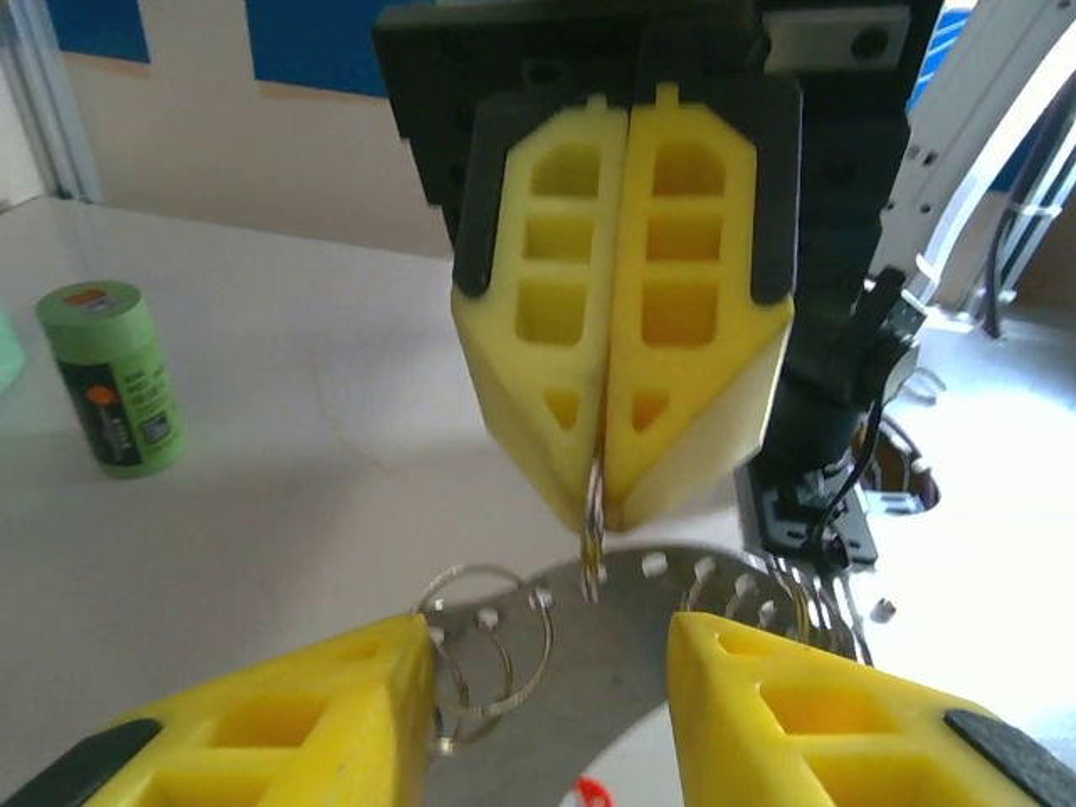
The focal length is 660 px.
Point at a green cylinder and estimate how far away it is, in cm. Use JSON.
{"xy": [98, 323], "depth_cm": 33.5}
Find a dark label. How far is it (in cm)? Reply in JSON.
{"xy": [91, 382], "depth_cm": 34.9}
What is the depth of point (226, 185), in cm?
74.9
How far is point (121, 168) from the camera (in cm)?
75.3
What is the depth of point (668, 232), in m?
0.099
